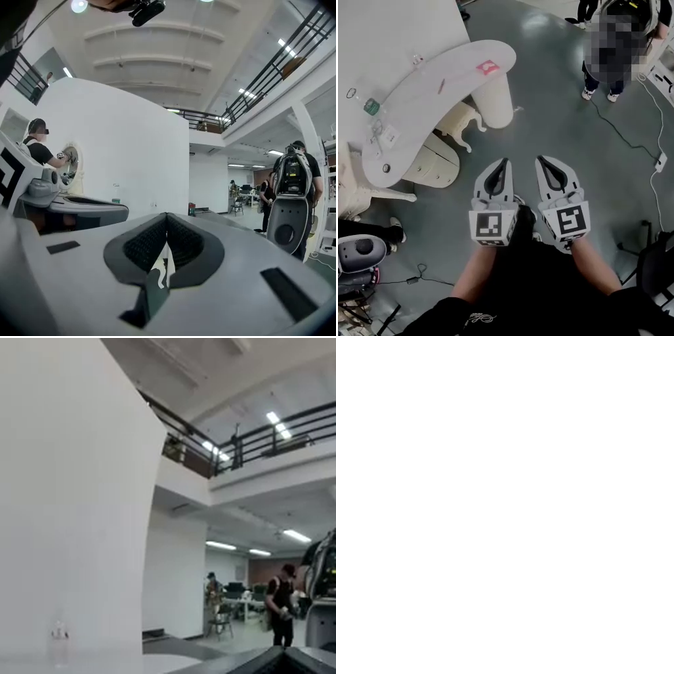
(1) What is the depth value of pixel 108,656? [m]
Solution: Measured from the camera, pixel 108,656 is 0.88 m away.
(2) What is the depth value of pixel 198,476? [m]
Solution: Measured from the camera, pixel 198,476 is 3.87 m away.
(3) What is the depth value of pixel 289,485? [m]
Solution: Measured from the camera, pixel 289,485 is 2.44 m away.
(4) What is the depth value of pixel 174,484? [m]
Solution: Measured from the camera, pixel 174,484 is 3.55 m away.
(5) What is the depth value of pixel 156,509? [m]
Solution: Measured from the camera, pixel 156,509 is 4.45 m away.
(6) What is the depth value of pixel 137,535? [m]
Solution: Measured from the camera, pixel 137,535 is 1.16 m away.
